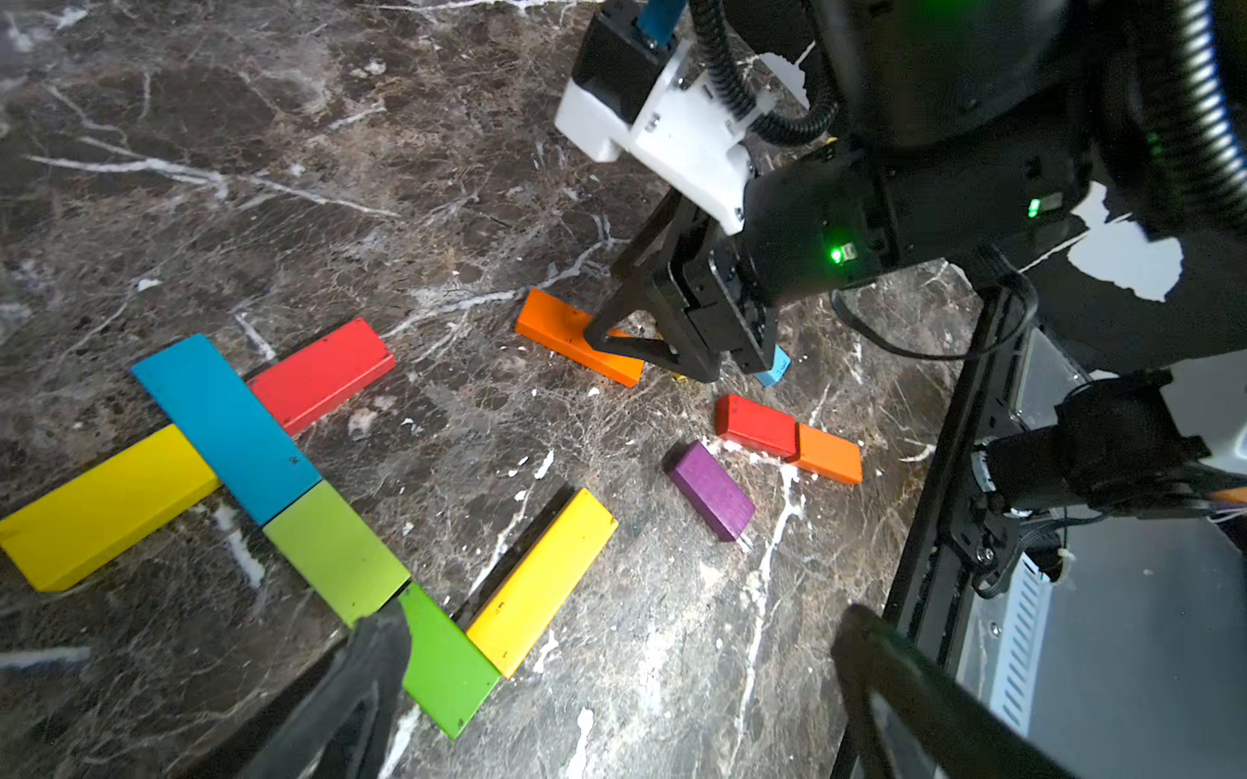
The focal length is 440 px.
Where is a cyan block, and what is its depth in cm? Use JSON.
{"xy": [223, 433], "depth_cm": 20.0}
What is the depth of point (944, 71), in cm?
11.5
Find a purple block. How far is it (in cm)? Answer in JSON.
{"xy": [712, 489], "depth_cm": 28.7}
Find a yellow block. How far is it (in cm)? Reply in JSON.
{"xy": [102, 512], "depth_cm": 17.5}
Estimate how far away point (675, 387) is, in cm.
32.3
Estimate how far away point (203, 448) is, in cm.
19.5
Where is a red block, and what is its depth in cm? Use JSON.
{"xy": [319, 374], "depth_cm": 22.4}
